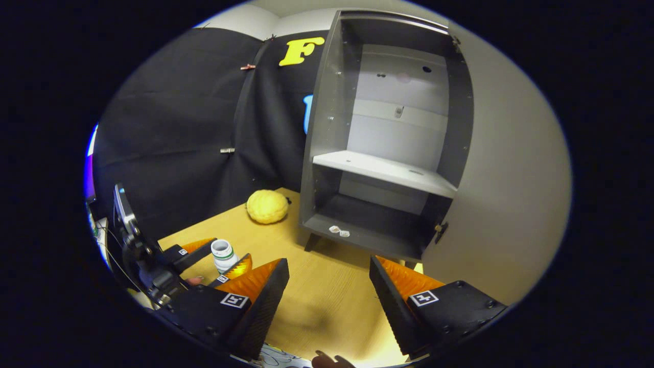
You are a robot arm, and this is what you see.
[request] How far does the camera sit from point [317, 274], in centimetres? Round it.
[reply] 35 cm
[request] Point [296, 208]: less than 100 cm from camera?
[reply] Yes
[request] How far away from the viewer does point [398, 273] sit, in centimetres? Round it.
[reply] 11 cm
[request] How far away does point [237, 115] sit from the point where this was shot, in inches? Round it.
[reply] 29 in
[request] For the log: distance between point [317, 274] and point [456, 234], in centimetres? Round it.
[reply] 32 cm
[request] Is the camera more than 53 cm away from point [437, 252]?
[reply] No
